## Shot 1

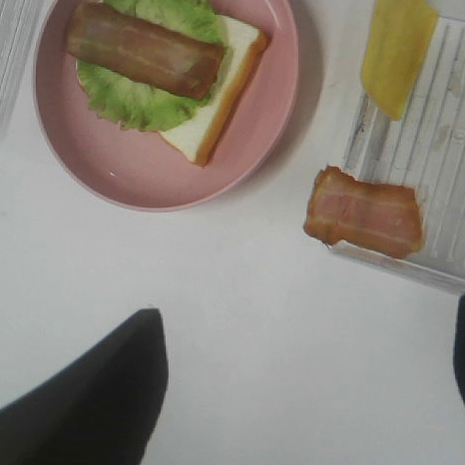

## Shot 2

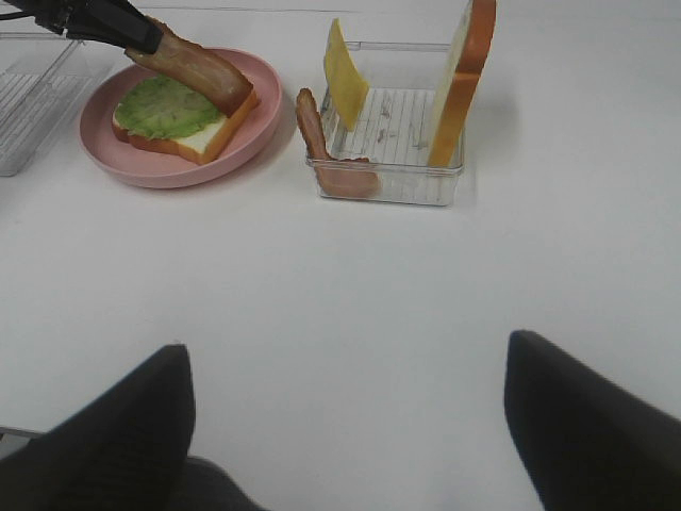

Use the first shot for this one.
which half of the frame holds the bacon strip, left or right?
right
